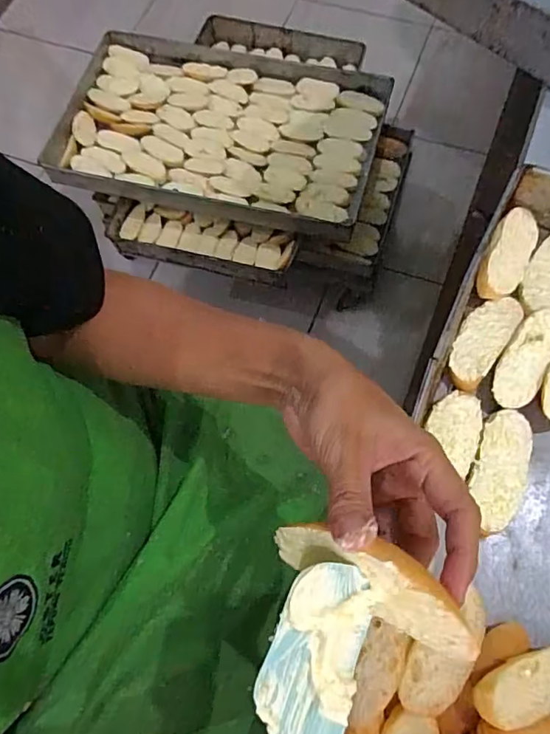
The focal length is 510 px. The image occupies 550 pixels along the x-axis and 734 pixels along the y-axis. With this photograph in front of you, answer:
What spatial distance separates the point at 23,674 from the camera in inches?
9.49

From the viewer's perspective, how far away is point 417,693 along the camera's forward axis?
0.31m

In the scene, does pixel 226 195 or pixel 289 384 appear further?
pixel 226 195

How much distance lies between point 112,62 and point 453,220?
2.713 ft

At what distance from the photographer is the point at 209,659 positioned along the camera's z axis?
0.37 meters

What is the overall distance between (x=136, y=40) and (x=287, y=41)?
33.1 cm

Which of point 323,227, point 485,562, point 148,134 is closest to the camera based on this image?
point 485,562

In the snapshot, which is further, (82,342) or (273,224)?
(273,224)

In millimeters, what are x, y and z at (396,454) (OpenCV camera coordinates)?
(59, 43, 244)

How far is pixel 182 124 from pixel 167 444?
2.875 feet

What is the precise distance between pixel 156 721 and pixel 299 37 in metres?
1.32

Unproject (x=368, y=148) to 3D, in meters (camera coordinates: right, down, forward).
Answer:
(0.182, -0.420, 1.026)

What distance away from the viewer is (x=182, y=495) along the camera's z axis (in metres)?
0.39

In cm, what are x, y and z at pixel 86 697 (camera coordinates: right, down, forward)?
(-12.7, 22.2, 32.8)

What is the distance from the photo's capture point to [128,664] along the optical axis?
355 millimetres

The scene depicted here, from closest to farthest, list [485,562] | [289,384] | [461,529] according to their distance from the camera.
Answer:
[461,529], [289,384], [485,562]

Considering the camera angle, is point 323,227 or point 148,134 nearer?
point 323,227

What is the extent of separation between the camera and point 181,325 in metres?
0.33

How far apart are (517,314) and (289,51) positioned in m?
1.04

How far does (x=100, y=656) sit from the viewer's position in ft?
1.08

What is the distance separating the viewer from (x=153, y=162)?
1.06m

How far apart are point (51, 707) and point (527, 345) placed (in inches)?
17.42

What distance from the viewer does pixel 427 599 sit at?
0.636 feet
